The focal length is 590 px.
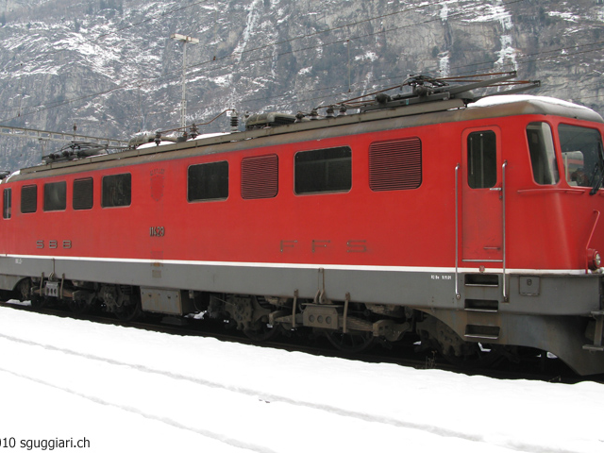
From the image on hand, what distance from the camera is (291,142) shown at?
9588 mm

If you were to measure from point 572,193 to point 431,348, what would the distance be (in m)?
3.42

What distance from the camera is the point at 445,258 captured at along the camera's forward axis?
7.84 metres

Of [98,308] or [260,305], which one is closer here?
[260,305]

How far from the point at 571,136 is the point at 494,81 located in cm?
135

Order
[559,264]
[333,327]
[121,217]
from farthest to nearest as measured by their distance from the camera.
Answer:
[121,217] > [333,327] > [559,264]

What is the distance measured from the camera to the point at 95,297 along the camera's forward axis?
1430 cm

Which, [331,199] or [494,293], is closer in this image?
[494,293]

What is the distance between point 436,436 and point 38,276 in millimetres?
12694

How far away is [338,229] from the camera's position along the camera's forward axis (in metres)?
8.94

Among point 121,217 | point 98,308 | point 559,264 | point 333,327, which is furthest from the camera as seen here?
point 98,308

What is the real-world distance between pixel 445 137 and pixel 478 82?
1036mm

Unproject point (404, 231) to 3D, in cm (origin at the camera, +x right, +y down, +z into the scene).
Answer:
(143, 7, 821)

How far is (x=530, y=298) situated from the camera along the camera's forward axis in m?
7.19

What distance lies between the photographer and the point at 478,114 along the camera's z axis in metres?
7.67

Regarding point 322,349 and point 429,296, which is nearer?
point 429,296

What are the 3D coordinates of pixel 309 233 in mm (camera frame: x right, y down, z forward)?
(112, 112, 9288)

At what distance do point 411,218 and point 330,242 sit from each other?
4.70ft

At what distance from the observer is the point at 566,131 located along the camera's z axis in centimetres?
760

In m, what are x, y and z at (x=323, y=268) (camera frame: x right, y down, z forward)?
(0.33, 0.65, 9.09)

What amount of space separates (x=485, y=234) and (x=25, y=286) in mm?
13333

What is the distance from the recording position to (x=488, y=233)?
755cm

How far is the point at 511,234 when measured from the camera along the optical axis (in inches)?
291
